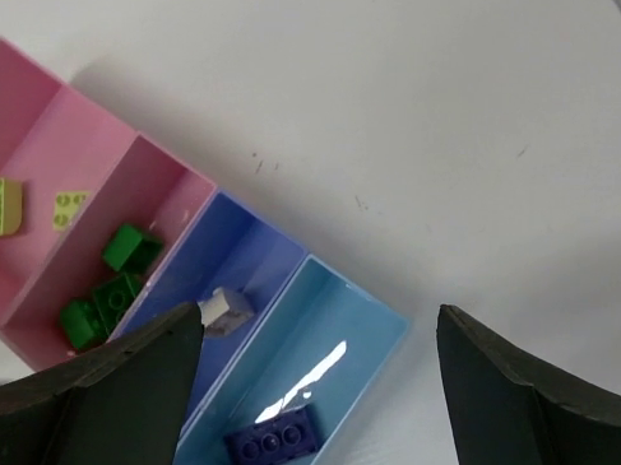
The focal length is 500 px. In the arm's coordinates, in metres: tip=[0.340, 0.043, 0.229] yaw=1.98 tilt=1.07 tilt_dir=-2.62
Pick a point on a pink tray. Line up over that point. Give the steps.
Pink tray: at (17, 125)
Going straight down, the gripper lands at: (394, 335)
Offset right in the picture ≈ -0.313 m
Offset up in the picture ≈ 0.176 m
Picture right, in the arm's axes = (cos(yaw), sin(yaw)) = (cos(1.98), sin(1.98)) = (-0.398, 0.917)
Picture up, in the arm's axes = (-sin(yaw), cos(yaw)) = (-0.917, -0.398)
Move = offset right × picture right + offset up × picture up = -0.313 × (-0.398, 0.917) + 0.176 × (-0.917, -0.398) = (-0.037, -0.357) m
New position = tip + move = (0.340, 0.043) + (-0.037, -0.357) = (0.303, -0.314) m
Length of the move = √((-0.037)² + (-0.357)²) = 0.359 m
Lined up already (within 0.02 m)? 0.359 ≥ 0.02, so no
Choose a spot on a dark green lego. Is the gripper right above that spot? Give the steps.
Dark green lego: at (130, 250)
Going straight down, the gripper lands at: (394, 335)
Offset right in the picture ≈ -0.187 m
Offset up in the picture ≈ 0.061 m
Picture right, in the arm's axes = (cos(yaw), sin(yaw)) = (cos(1.98), sin(1.98)) = (-0.398, 0.917)
Picture up, in the arm's axes = (-sin(yaw), cos(yaw)) = (-0.917, -0.398)
Move = offset right × picture right + offset up × picture up = -0.187 × (-0.398, 0.917) + 0.061 × (-0.917, -0.398) = (0.018, -0.196) m
New position = tip + move = (0.340, 0.043) + (0.018, -0.196) = (0.358, -0.153) m
Length of the move = √(0.018² + (-0.196)²) = 0.197 m
Lined up (within 0.02 m)? 0.197 ≥ 0.02, so no
